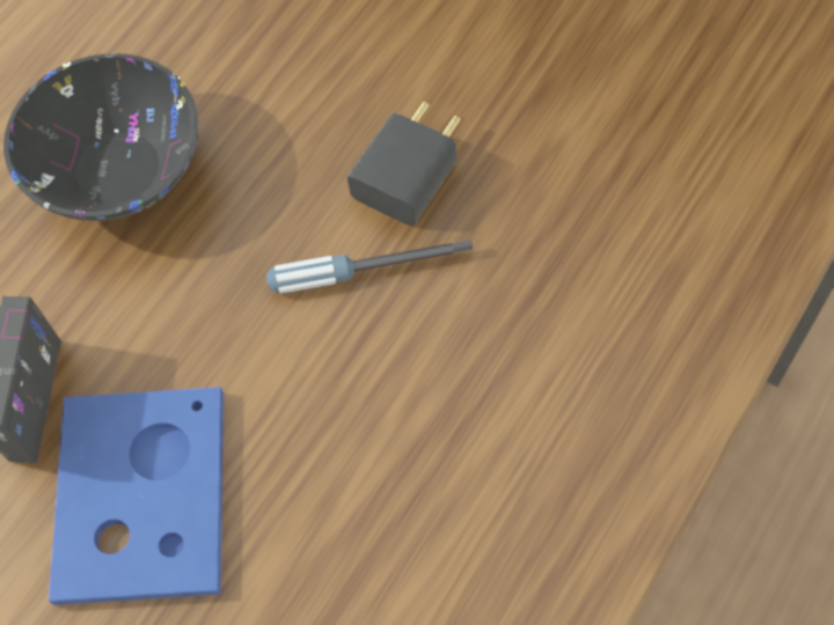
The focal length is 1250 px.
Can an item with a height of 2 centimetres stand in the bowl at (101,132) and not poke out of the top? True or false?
true
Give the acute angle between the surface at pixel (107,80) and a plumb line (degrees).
33 deg
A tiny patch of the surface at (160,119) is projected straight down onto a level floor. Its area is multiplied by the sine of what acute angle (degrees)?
46 deg
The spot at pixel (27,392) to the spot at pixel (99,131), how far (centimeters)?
16 centimetres
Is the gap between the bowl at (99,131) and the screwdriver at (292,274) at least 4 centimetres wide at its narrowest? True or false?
true
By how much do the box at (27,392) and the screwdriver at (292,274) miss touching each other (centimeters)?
11 centimetres
